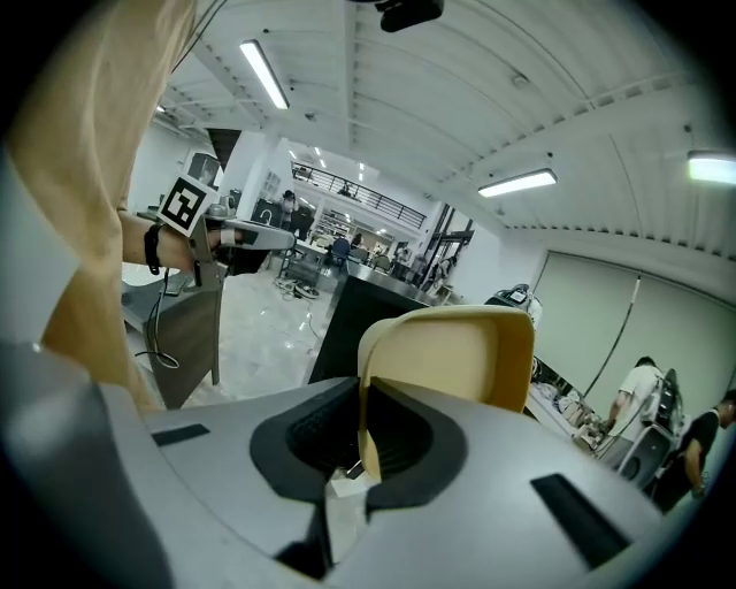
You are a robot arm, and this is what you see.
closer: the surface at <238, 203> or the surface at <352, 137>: The surface at <352, 137>.
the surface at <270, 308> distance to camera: 7.0 ft.
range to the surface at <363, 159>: 9.9 ft.
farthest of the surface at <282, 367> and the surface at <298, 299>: The surface at <298, 299>.
